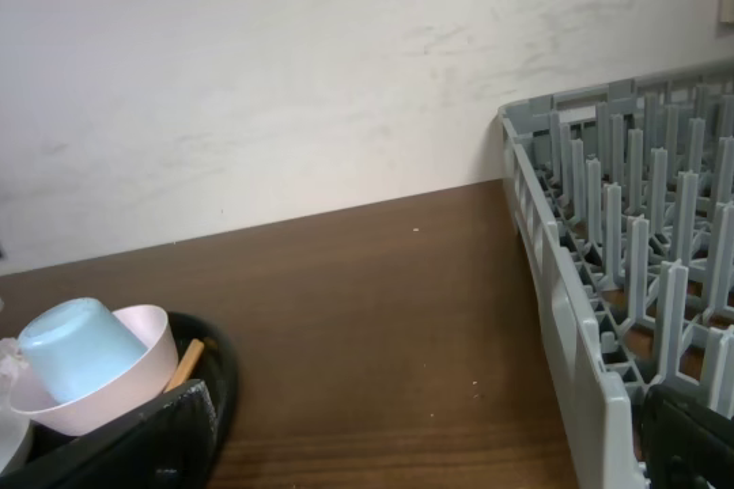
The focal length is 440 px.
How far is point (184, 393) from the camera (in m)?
0.08
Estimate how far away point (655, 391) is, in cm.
8.8
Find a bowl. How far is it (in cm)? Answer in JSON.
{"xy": [75, 416], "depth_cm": 31.4}
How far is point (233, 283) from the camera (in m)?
0.52
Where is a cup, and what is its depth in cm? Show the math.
Position in the image: (80, 348)
Endpoints: (55, 307), (105, 383)
Size in pixels = sqrt((105 - 55)^2 + (383 - 307)^2) = 91 px
True size: about 7.1 cm
Distance from the camera = focal length * true size / size in pixels = 440 * 7.1 / 91 = 34.3 cm
